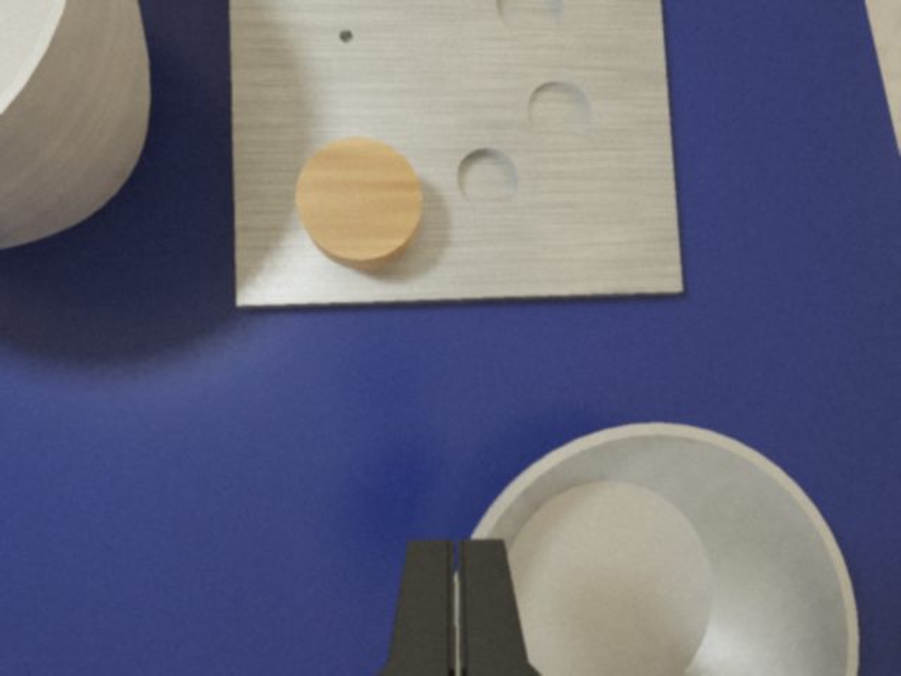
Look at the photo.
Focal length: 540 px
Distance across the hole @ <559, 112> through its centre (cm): 2.7
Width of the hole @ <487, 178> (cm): 2.5
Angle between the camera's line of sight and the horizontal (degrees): 82
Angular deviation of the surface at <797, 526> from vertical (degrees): 18
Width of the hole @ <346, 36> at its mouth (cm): 0.5
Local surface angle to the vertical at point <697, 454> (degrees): 25
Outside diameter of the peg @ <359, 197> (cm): 4.4
